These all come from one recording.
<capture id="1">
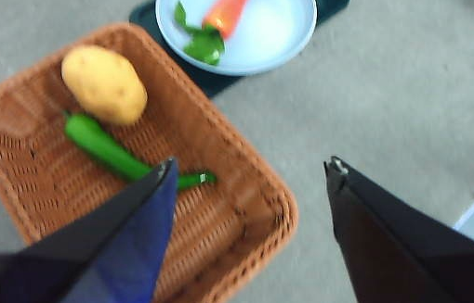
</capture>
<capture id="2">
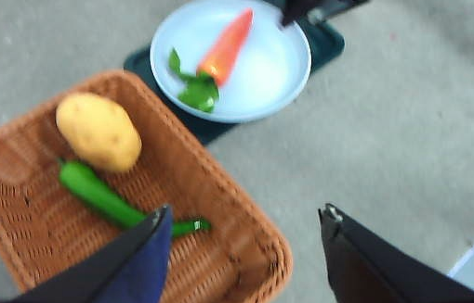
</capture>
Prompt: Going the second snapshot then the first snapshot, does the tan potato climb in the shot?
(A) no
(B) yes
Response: (B)

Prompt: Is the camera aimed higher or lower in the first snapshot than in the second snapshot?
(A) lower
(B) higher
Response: (A)

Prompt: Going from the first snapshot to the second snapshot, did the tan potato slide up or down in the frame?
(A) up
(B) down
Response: (B)

